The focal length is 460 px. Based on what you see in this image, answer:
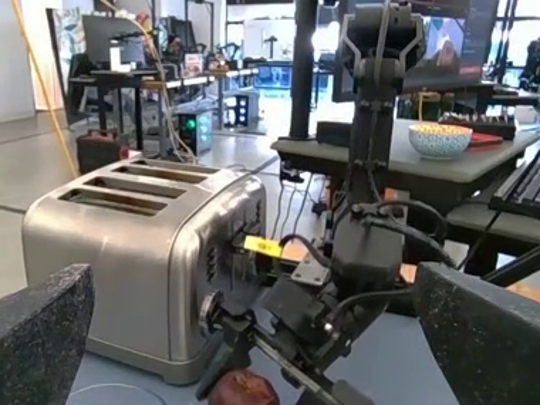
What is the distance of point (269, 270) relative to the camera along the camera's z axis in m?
0.76

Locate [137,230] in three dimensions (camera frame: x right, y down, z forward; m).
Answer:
(-0.151, 0.032, 0.506)

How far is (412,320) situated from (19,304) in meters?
0.74

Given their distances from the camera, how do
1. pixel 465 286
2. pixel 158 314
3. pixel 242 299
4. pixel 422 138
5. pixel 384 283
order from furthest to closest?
pixel 422 138
pixel 242 299
pixel 158 314
pixel 384 283
pixel 465 286

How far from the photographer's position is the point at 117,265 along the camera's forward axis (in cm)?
50.7

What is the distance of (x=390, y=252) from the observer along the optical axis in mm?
408

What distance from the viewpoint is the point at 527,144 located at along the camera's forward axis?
132.1cm

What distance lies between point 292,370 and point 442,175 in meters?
0.73

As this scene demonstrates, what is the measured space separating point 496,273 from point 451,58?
0.77 metres

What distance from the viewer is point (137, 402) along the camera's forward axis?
0.50 metres

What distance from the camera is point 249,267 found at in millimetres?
693

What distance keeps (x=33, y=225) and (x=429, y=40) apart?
1.05 meters

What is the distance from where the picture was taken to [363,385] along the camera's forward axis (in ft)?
1.89

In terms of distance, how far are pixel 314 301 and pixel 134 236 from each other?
0.22 metres

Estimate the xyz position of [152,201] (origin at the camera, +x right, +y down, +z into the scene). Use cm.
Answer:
(-14.6, -0.2, 55.7)

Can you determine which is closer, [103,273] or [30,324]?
[30,324]

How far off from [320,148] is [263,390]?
0.87 metres

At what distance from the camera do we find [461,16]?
130.7 cm

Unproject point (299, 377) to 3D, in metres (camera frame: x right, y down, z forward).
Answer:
(0.025, 0.154, 0.407)

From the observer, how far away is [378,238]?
42.1cm

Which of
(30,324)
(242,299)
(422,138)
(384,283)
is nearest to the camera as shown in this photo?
(30,324)

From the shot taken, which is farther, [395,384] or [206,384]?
[395,384]

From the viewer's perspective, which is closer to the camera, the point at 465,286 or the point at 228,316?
the point at 465,286
